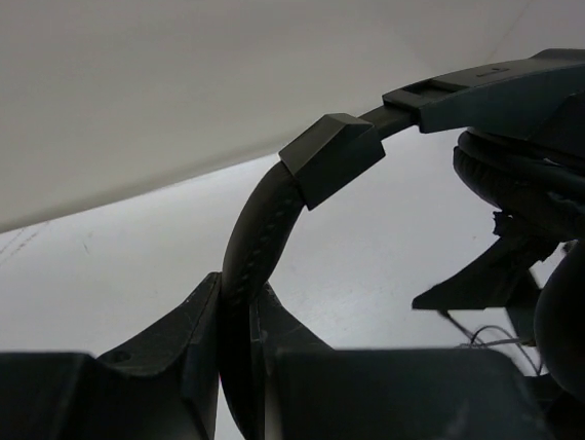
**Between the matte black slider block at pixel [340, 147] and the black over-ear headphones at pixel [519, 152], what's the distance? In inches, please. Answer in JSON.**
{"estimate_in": 2.1}

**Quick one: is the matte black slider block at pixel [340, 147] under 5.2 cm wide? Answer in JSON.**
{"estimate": true}

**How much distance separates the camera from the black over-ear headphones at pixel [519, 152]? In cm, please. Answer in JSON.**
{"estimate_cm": 10.9}

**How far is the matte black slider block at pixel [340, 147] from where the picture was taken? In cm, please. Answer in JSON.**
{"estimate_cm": 9.7}

